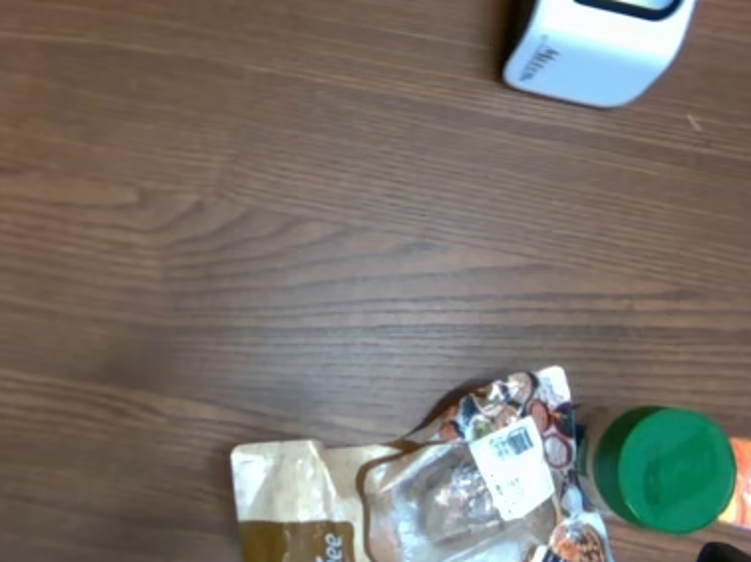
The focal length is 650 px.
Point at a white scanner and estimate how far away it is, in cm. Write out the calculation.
Position in the image: (600, 42)
Endpoints: (513, 51), (676, 51)
Size in the image = 676 − 513 = 163 px
Physical size ≈ 9.2 cm
Depth = focal length × physical size ÷ size in the image = 650 × 9.2 ÷ 163 = 36.7 cm
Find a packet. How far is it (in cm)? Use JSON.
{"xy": [410, 539], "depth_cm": 38.0}
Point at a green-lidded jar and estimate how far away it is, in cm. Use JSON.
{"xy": [658, 463], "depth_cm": 33.2}
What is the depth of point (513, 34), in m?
0.411
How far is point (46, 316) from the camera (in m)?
0.391
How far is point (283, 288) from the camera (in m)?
0.404
